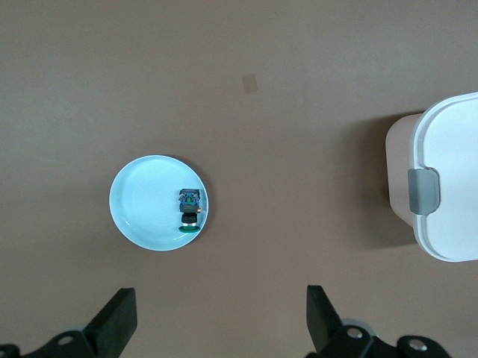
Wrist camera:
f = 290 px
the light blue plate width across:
0.184 metres
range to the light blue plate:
0.546 metres
